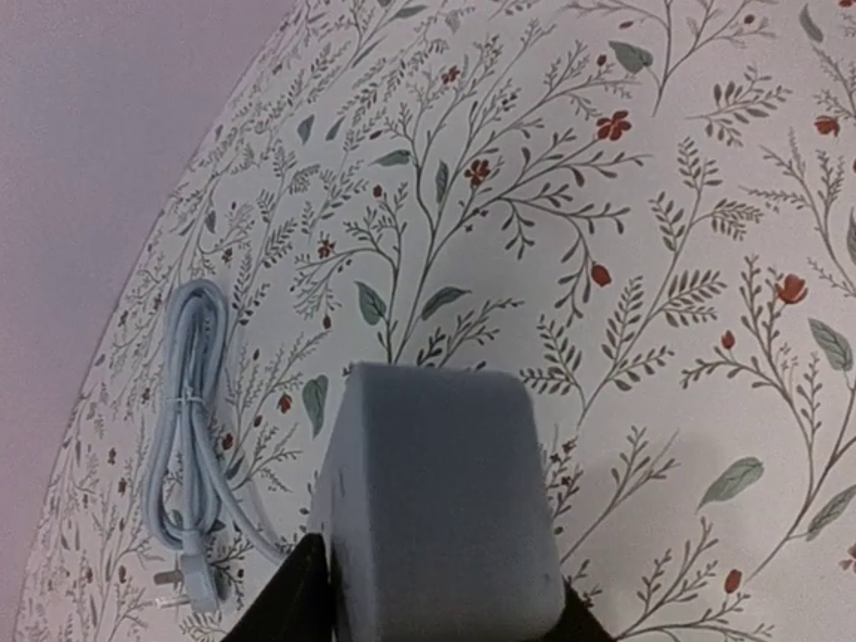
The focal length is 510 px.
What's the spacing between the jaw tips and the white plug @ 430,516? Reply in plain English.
The gap is 37 millimeters.
